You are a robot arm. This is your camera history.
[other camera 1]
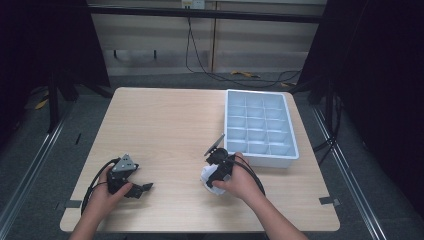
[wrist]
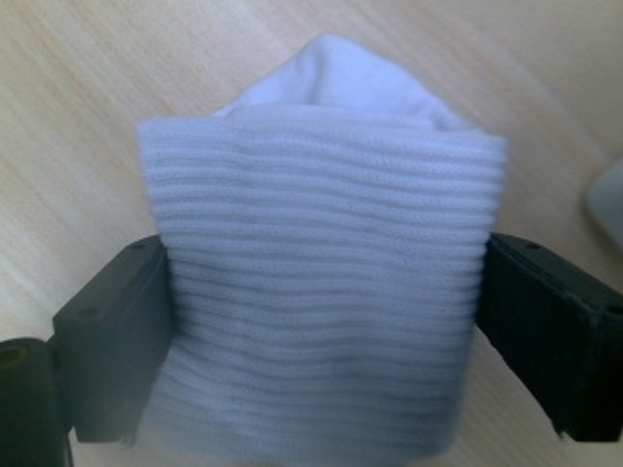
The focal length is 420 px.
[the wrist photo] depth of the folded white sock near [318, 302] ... 87 millimetres
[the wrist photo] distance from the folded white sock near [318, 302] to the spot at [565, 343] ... 43 millimetres
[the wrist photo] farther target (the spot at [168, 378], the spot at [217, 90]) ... the spot at [217, 90]
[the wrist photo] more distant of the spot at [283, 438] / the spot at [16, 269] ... the spot at [16, 269]
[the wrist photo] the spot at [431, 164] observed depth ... 82 millimetres
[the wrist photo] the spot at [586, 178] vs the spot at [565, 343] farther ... the spot at [586, 178]
